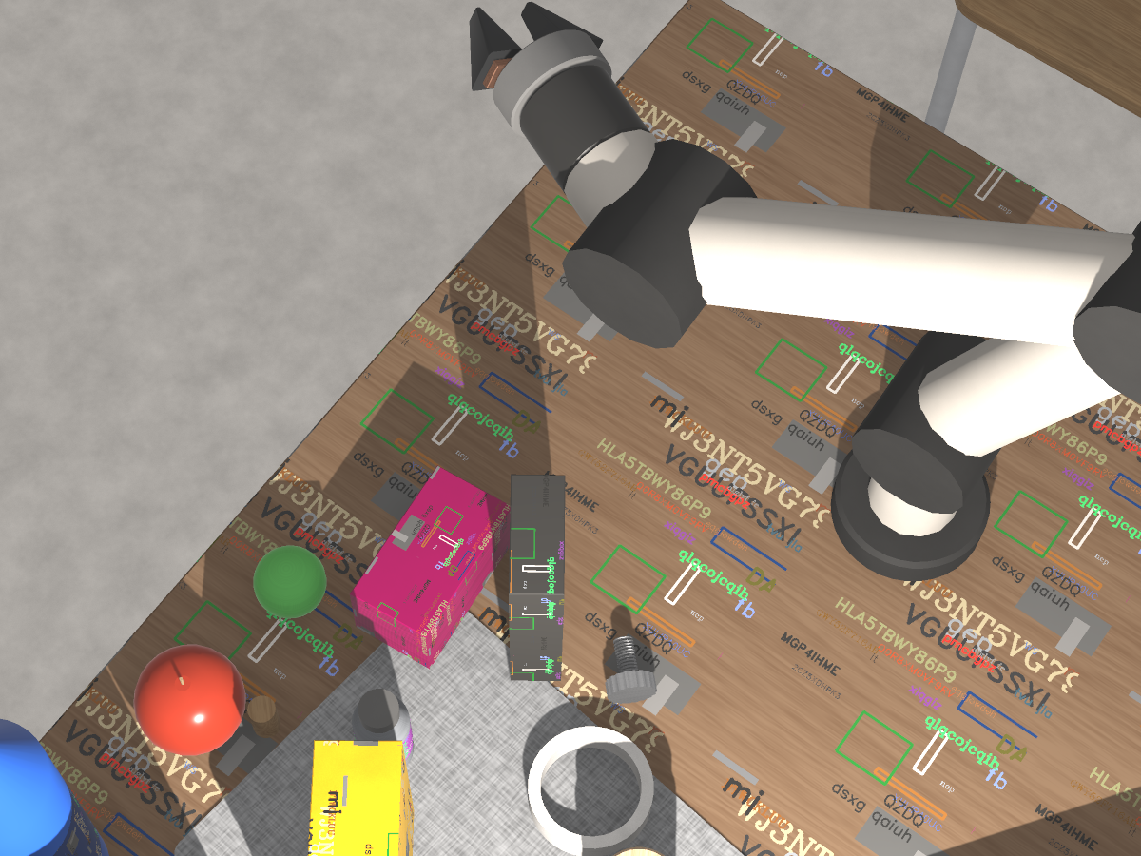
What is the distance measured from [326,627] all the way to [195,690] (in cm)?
14.0

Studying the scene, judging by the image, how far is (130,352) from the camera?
289.2cm

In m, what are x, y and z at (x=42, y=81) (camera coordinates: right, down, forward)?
(-0.731, -0.479, 3.071)

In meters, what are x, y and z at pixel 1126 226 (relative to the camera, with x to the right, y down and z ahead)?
(0.751, -0.272, 2.999)

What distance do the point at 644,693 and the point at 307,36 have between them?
1.650m

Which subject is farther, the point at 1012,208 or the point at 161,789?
the point at 1012,208

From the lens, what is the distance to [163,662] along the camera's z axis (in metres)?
1.654

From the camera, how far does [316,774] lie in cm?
150.8

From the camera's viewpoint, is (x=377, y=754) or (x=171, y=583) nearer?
(x=377, y=754)

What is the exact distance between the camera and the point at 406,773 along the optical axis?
1.574 meters

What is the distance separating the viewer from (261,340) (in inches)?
114.25

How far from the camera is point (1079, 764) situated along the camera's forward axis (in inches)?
67.14

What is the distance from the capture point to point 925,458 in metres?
1.589

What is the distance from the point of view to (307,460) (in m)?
1.805

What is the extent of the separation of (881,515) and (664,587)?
0.593 feet

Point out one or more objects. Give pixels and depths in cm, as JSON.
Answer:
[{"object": "bolt", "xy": [628, 675], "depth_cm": 169.1}]

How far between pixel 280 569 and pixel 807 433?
1.466ft

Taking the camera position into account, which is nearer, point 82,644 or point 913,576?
point 913,576
